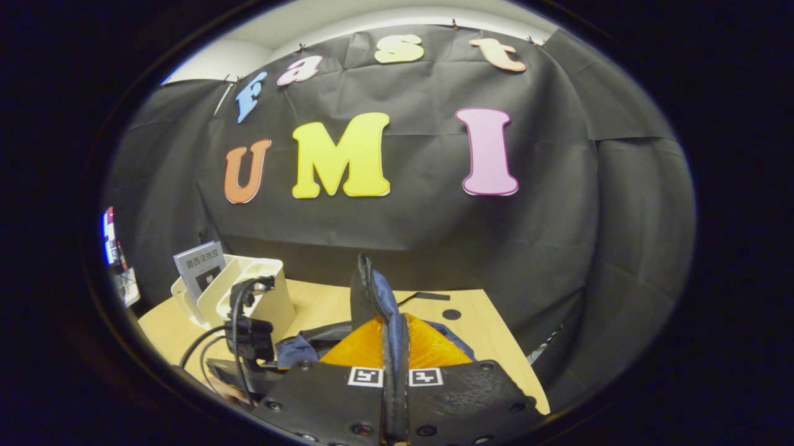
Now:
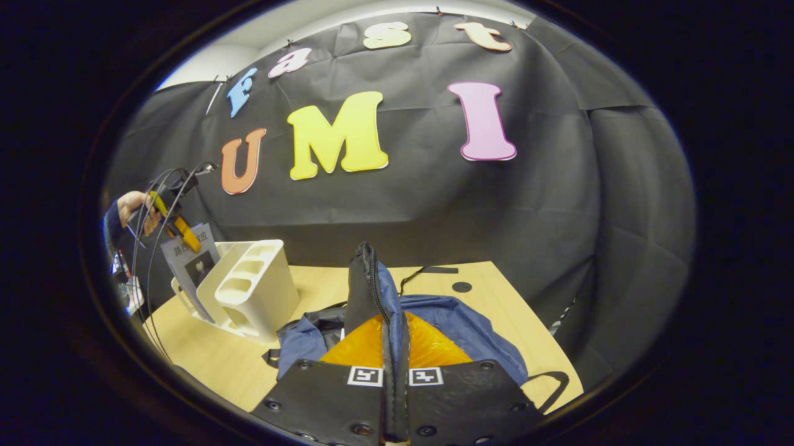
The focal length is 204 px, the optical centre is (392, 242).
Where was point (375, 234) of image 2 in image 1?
[372, 259]
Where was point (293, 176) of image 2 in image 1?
[295, 194]
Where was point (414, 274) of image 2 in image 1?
[407, 299]
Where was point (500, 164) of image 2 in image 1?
[501, 198]
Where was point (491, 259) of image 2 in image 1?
[483, 288]
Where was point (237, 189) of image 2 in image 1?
[239, 199]
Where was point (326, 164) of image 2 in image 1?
[328, 186]
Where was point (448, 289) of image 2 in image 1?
[438, 316]
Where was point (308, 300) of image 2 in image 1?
[304, 317]
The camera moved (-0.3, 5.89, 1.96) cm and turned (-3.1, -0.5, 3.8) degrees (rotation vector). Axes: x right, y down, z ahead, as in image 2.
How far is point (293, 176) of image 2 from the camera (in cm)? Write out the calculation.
Same point in image 1: (295, 194)
Lens distortion: too large to triangulate
Depth ≈ 63.5 cm
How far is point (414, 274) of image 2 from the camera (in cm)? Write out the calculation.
Same point in image 1: (407, 299)
Lens distortion: too large to triangulate
Depth ≈ 64.6 cm
